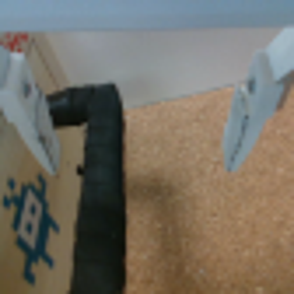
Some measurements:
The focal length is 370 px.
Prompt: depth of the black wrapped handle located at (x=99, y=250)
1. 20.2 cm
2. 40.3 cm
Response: 1

